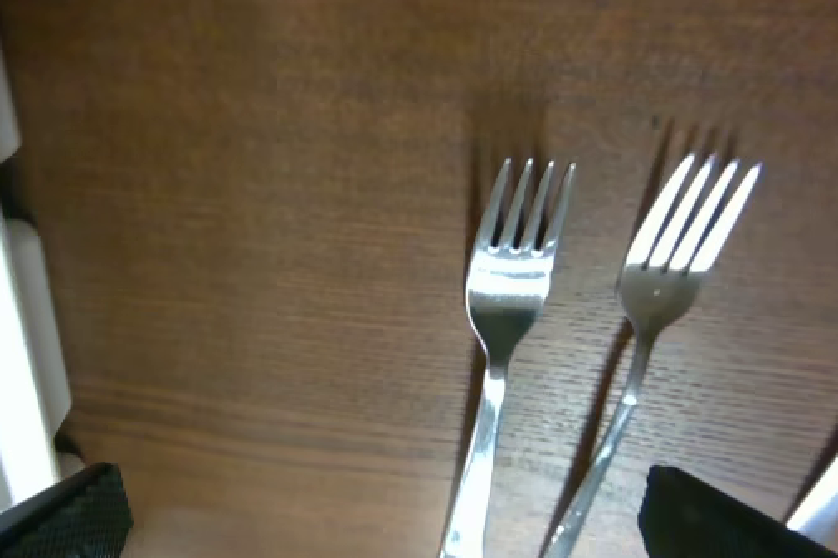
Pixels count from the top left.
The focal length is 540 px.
Relative to the end effector, the fork at [661, 276] falls on the right.
The forward distance from the fingertips along the gripper's axis to the fork at [661, 276] is 8.6 centimetres.
